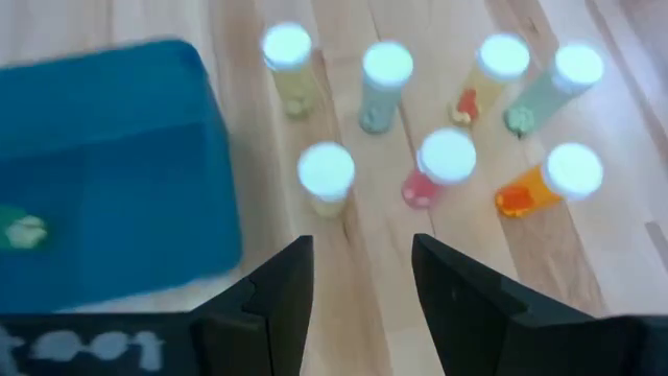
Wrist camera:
Am I supposed to move up or down in my camera frame to point at the white cap at pixel (326, 166)?
=> up
Looking down the gripper's axis, how far ahead of the tips is the white cap at pixel (326, 166)? No need to be exact.
=> about 6 cm
Left or right of the gripper: the white cap at pixel (326, 166)?
=> left
